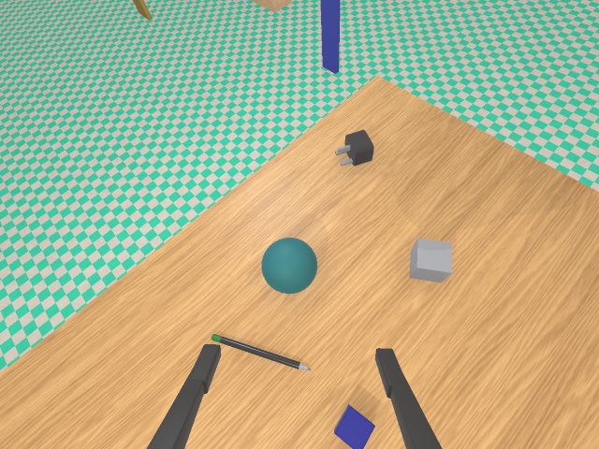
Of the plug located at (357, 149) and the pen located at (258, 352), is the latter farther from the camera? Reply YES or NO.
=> NO
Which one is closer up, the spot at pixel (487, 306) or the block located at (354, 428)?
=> the block located at (354, 428)
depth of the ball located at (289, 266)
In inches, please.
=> ~12.9 in
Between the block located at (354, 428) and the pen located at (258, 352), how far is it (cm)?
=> ~12.4 cm
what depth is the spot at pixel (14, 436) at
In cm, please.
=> ~33.5 cm
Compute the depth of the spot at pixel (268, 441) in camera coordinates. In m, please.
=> ~0.311 m
